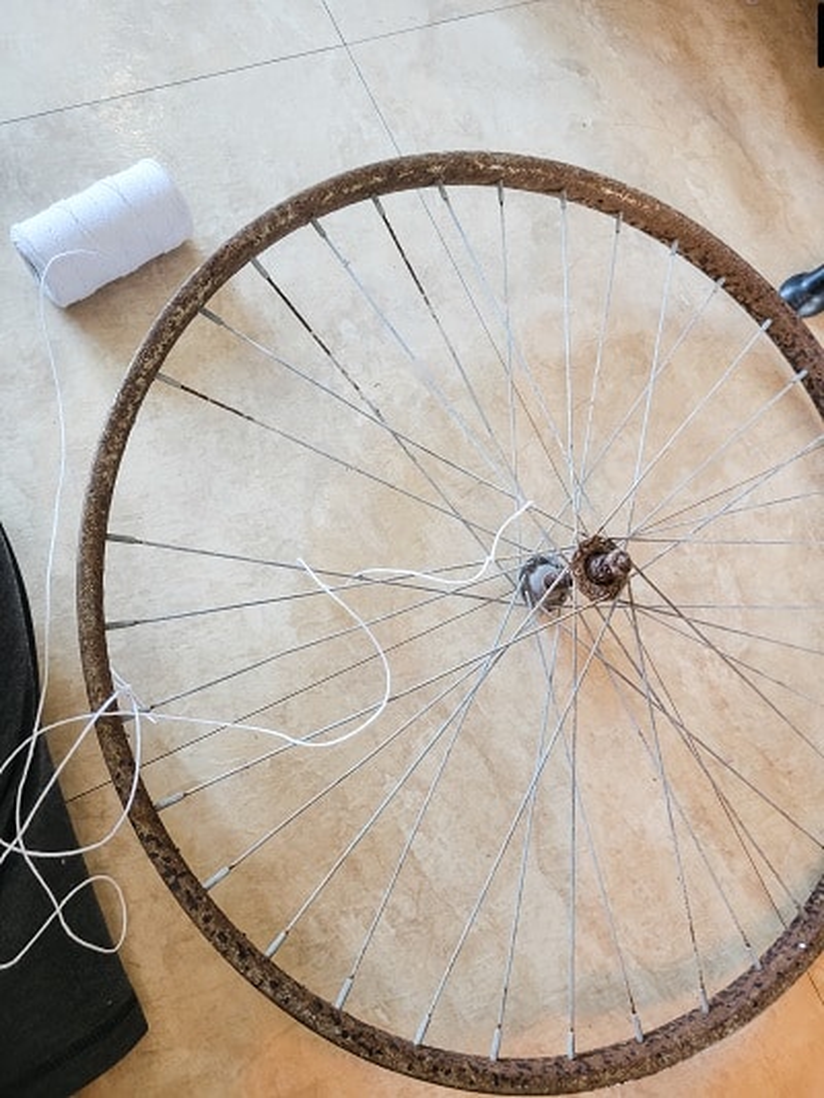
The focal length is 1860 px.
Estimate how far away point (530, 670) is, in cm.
125.8
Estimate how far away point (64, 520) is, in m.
1.221
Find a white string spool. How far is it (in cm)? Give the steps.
Pixel: (104, 231)
Opposite edges: (29, 266), (180, 194)
Apparent span = √((180 - 29)² + (266 - 194)²) = 167 px
Actual span ≈ 11.0 cm
Depth = focal length × actual span / apparent span = 1860 × 11.0 / 167 = 122.5 cm
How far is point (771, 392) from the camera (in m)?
1.342
